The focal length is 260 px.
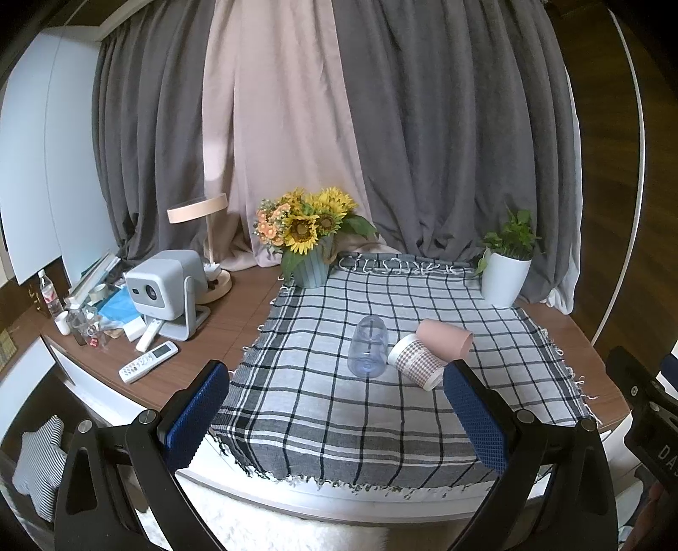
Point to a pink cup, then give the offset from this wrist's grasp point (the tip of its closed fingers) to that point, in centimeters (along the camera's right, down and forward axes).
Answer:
(445, 338), offset (20.7, 6.0, 32.7)

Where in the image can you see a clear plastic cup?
(368, 352)

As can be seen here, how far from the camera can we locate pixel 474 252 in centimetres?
78.0

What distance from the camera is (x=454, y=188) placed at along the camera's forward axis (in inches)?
25.10

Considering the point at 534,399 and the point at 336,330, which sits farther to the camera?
the point at 336,330

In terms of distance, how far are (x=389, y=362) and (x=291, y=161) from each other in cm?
60.4

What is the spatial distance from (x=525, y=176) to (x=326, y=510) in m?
0.99

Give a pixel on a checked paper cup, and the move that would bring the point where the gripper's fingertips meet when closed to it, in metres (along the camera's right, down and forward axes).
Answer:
(417,366), offset (0.139, 0.099, 0.283)

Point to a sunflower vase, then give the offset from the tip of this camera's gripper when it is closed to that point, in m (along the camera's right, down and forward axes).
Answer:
(311, 271), offset (-0.067, -0.080, 0.583)

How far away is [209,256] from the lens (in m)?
0.81

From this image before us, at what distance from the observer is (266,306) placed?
2.228 feet

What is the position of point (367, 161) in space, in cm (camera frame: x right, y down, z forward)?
(9.4, -37.6, 70.9)

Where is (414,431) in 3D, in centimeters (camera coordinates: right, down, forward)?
(12.2, 22.3, 35.0)

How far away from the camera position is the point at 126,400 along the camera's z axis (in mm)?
393

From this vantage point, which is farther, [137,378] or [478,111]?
[478,111]

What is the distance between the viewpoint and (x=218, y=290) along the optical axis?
0.70 meters

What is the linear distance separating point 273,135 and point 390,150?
1.102 feet

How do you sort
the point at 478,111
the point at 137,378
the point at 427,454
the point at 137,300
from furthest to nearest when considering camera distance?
the point at 478,111 > the point at 137,300 > the point at 137,378 > the point at 427,454

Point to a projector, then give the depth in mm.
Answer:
(163, 290), 458 mm

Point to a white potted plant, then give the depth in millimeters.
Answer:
[506,279], 581 millimeters

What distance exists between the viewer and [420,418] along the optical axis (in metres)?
0.37

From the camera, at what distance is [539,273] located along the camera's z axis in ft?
1.99

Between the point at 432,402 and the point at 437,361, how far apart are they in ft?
0.24
